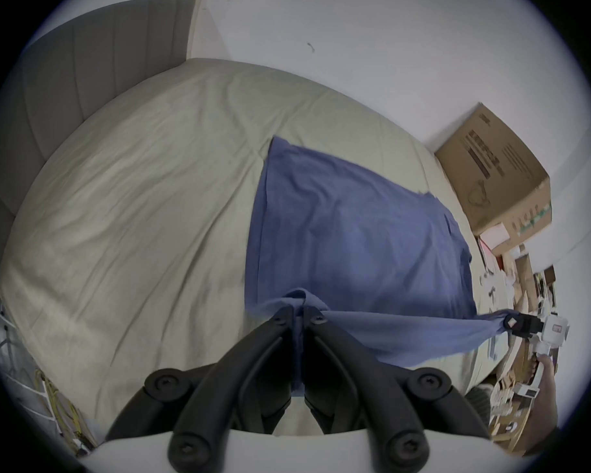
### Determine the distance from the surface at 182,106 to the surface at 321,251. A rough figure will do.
455 millimetres.

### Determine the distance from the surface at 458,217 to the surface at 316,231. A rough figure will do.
695 millimetres.

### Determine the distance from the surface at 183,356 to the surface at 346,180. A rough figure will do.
386 millimetres.

